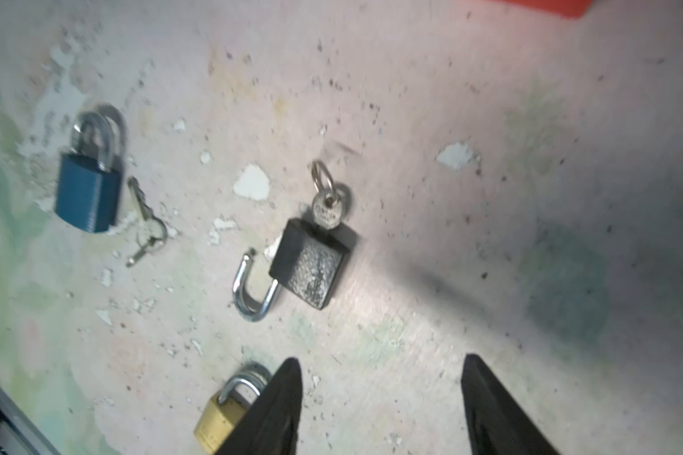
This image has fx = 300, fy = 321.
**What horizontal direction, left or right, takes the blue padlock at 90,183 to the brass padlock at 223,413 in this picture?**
Right

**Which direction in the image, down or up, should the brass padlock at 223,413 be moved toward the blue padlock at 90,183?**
Up

